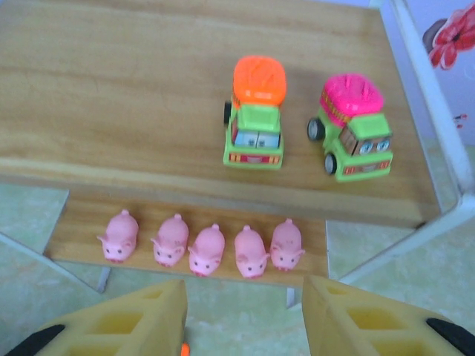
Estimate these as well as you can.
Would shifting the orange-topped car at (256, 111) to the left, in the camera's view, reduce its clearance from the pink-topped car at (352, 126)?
no
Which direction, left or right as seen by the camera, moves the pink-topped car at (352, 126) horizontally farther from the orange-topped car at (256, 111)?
right
